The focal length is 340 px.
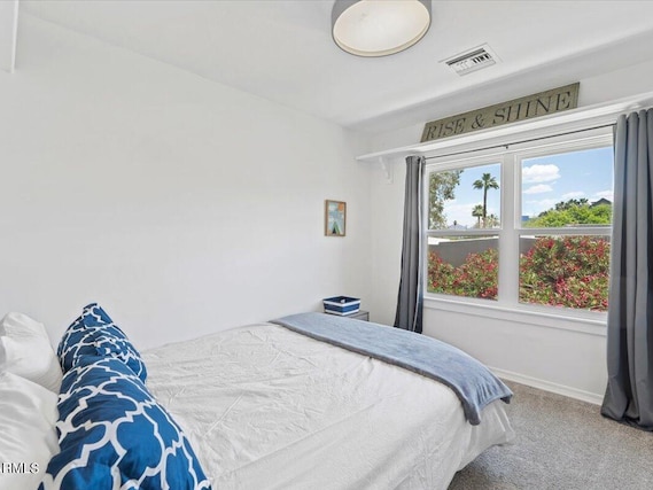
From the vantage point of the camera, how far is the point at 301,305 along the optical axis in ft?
10.6

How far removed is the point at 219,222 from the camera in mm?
2622

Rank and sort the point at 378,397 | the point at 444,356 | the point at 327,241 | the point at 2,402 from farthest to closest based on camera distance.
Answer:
1. the point at 327,241
2. the point at 444,356
3. the point at 378,397
4. the point at 2,402

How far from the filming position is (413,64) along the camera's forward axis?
2.30m

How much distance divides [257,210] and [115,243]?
108 cm

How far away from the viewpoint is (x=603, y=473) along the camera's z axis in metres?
1.76

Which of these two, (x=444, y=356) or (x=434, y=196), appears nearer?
(x=444, y=356)

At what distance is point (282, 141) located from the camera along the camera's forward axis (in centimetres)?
303

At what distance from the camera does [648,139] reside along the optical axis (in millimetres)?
2198

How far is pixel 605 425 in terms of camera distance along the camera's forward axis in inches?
86.9

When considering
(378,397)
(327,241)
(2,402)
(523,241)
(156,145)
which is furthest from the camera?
(327,241)

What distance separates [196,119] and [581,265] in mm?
3106

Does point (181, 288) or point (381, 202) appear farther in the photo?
point (381, 202)

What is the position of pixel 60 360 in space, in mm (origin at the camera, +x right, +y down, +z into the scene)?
(-1058, 460, 1351)

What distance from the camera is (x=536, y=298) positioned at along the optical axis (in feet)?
9.39

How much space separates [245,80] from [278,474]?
2.50m

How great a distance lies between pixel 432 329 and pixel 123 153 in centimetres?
302

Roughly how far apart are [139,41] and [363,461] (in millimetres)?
2498

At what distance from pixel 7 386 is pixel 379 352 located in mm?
1499

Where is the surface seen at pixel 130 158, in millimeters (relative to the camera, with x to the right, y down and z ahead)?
(-1247, -547, 2165)

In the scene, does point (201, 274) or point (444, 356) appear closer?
point (444, 356)

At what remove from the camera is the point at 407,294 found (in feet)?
11.3

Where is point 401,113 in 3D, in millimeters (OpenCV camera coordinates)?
(697, -1235, 3209)
